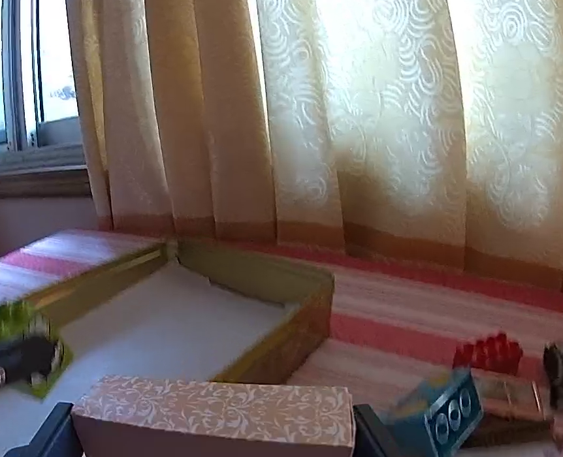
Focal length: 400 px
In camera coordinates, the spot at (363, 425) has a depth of 9.5 cm.
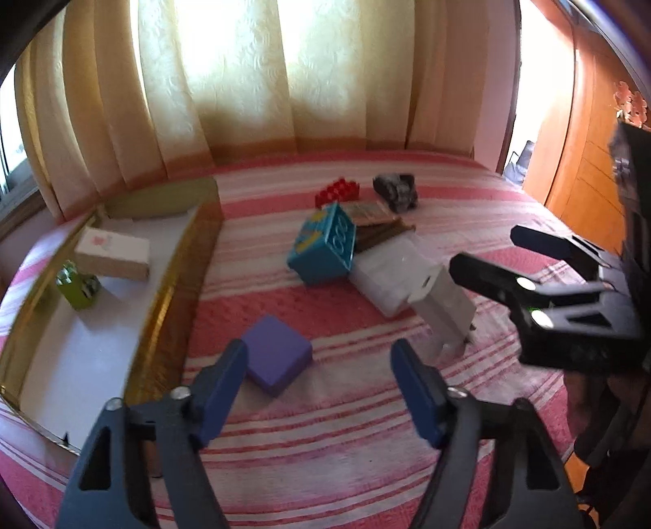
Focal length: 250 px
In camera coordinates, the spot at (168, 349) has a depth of 12.9 cm.
